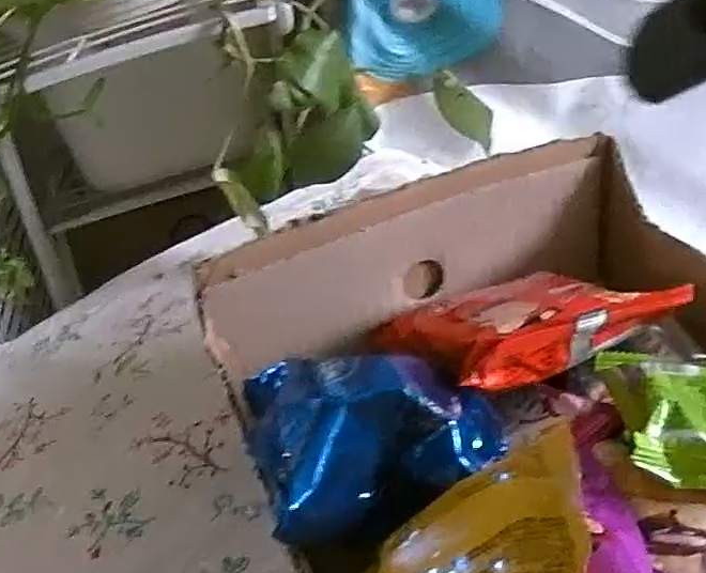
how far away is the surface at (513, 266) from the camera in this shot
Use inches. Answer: Estimated at 14.1 in.
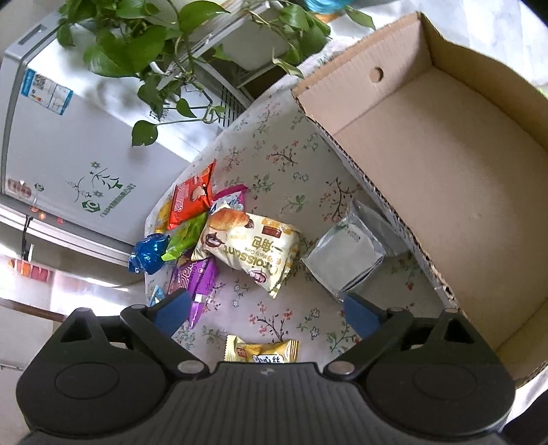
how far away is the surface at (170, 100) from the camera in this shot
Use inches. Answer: Estimated at 17.9 in.
